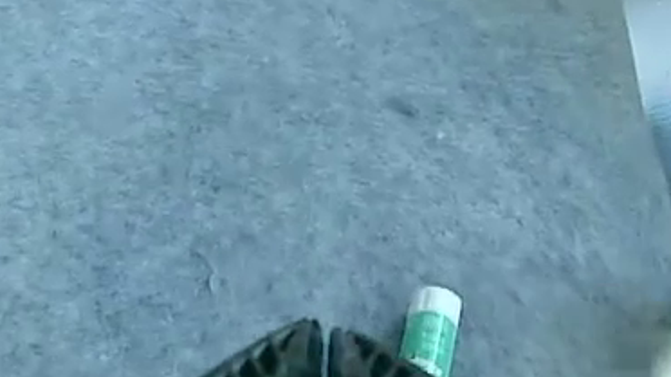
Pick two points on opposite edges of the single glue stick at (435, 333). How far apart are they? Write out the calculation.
Physical span ≈ 2.0 cm
Opposite edges: (402, 326), (457, 338)
Apparent span = √((457 - 402)² + (338 - 326)²) = 56 px
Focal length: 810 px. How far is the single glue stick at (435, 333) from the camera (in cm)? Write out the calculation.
Distance from the camera = focal length × physical span / apparent span = 810 × 2.0 / 56 = 28.9 cm
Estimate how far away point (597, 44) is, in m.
0.45
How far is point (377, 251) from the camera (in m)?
0.34
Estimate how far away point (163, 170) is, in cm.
35.3
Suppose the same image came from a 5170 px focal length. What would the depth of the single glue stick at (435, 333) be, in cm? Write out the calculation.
Distance from the camera = focal length × physical span / apparent span = 5170 × 2.0 / 56 = 184.6 cm
